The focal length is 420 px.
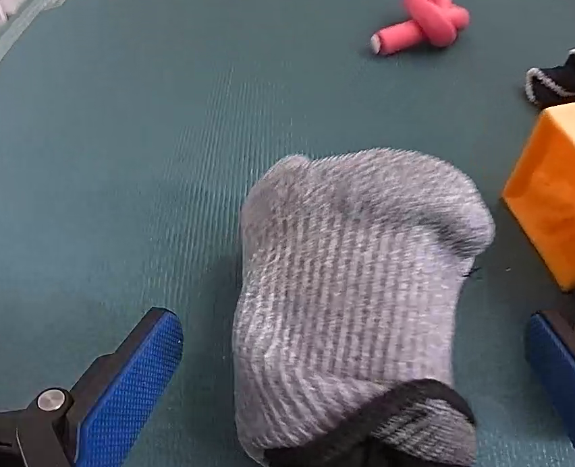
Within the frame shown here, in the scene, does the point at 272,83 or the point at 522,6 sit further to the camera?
the point at 522,6

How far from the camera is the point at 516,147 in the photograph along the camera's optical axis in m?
0.188

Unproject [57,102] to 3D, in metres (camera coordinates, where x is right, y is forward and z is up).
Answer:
(-0.151, 0.227, 0.078)

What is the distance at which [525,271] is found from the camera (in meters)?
0.149

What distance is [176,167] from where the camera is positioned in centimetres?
19.0

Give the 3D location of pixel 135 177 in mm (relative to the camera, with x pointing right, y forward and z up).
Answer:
(-73, 188, 25)

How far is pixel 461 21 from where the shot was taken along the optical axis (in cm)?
23.5

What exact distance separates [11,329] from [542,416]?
209 millimetres

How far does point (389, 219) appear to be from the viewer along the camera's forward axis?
4.33 inches

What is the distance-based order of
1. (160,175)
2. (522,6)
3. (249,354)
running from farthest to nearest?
(522,6) → (160,175) → (249,354)

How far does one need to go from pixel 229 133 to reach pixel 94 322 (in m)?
0.110

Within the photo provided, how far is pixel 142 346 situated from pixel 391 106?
17.1 centimetres

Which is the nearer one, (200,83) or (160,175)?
(160,175)

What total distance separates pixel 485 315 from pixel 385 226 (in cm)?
6.5

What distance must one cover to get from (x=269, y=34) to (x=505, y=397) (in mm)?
249

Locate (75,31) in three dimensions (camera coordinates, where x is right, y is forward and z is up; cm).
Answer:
(-18.3, 28.3, 15.8)

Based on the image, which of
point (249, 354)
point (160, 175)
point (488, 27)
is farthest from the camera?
point (488, 27)

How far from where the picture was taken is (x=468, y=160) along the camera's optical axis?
18.4 cm

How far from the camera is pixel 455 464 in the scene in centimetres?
8.6

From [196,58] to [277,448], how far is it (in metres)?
0.226

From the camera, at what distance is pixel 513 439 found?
0.114 metres

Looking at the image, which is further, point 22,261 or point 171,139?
point 171,139

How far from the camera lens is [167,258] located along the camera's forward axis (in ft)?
0.534
